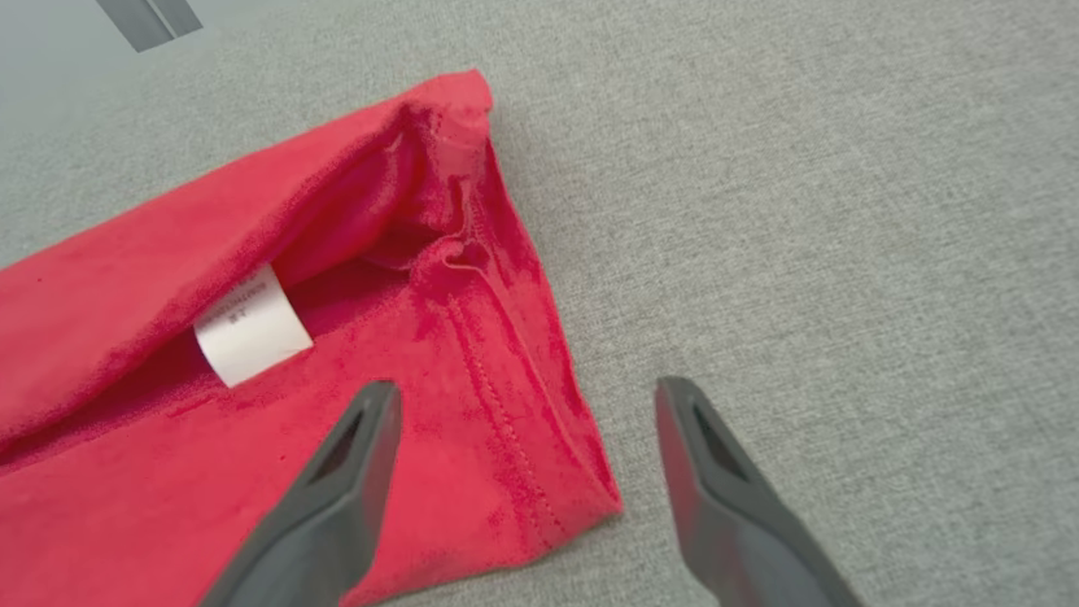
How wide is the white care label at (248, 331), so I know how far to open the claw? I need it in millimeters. 28 millimeters
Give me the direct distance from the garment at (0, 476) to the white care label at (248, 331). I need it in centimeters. 9 centimeters
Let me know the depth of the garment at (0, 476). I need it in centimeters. 19 centimeters
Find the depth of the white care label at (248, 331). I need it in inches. 7 inches
